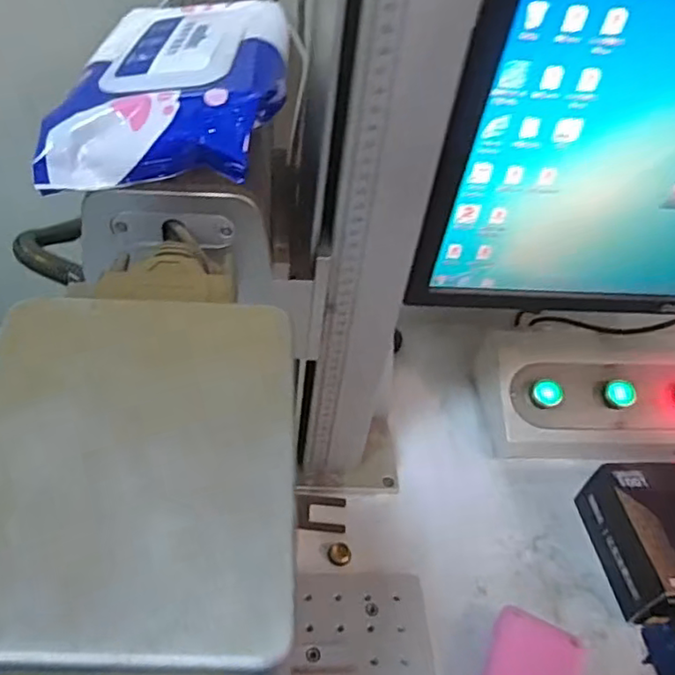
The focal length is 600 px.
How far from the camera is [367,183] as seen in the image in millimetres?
364

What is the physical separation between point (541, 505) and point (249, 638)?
52.4 cm

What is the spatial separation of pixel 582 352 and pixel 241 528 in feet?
1.905

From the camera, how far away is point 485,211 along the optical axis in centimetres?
42.6

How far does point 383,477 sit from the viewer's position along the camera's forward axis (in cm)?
59.1

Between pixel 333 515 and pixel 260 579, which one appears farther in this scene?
pixel 333 515

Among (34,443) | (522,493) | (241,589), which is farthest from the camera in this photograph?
(522,493)

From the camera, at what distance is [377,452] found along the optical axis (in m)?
0.599

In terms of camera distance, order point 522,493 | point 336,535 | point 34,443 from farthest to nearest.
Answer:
point 522,493, point 336,535, point 34,443

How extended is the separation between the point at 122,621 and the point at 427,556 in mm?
453

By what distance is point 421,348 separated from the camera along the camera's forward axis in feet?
2.395

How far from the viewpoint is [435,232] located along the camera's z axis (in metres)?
0.429

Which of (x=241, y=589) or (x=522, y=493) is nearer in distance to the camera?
(x=241, y=589)

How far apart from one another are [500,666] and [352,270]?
1.065 ft

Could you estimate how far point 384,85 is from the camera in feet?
1.056

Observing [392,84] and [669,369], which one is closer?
[392,84]

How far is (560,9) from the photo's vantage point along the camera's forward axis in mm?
341

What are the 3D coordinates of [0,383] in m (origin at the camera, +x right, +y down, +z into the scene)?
(-0.104, 0.014, 0.173)

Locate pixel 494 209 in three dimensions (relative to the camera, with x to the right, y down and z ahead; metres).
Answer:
(0.107, -0.088, 0.426)

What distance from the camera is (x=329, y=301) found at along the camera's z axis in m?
0.427

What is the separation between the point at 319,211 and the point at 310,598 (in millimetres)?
321

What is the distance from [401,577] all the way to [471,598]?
0.062m

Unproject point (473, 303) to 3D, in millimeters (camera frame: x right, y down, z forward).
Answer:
(107, -27, 491)
